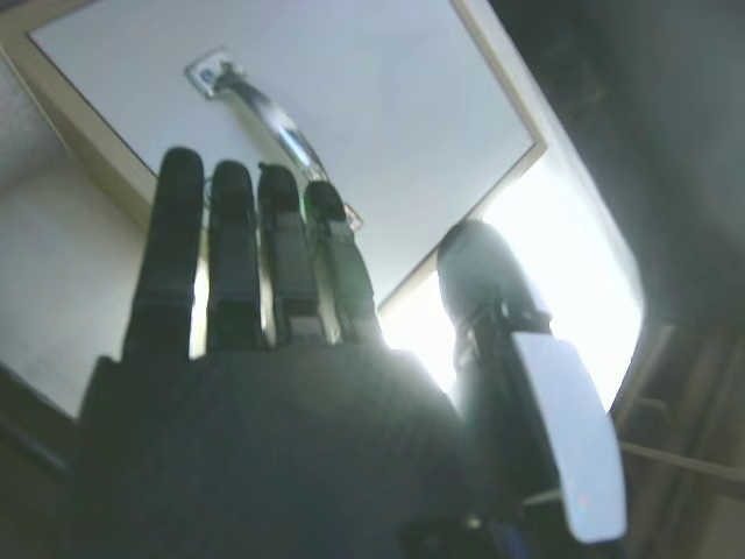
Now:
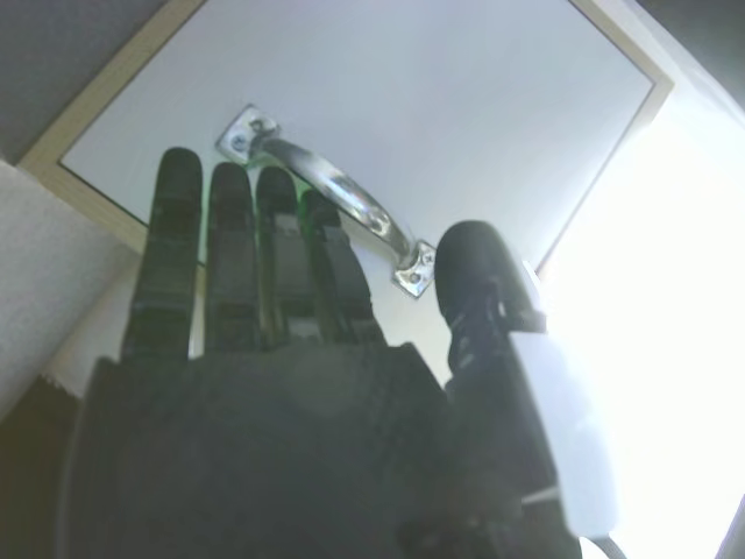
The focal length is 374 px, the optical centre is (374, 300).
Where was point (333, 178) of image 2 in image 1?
[287, 129]
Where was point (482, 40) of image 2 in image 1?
[421, 67]
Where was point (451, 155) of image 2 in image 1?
[380, 145]
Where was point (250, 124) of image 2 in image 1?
[221, 63]
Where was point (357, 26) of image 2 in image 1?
[329, 21]
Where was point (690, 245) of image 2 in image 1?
[546, 287]
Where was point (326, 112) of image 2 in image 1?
[288, 78]
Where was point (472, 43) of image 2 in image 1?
[412, 67]
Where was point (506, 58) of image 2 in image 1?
[435, 87]
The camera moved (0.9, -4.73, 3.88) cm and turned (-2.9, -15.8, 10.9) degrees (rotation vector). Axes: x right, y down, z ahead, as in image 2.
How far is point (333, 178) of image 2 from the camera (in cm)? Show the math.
Match in image 1: (287, 129)
Lens distortion: small
With the camera's turn undone = (287, 129) rotated by (2.9, 15.8, -10.9) degrees = (358, 122)
Shift in y = 122 − 178 = -56 px
Pixels from centre = 122 − 300 = -178 px
Depth = (focal length × move down − pixels from centre × move ahead) ÷ shift = (374 × (-4.73) − (-178) × 3.88) ÷ (-56) = (-1769.02 − (-690.64)) ÷ (-56) = -1078.38 ÷ (-56) = 19.3 cm
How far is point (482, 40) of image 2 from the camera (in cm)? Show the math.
Match in image 1: (421, 67)
Lens distortion: too large to triangulate
Depth ≈ 22.0 cm
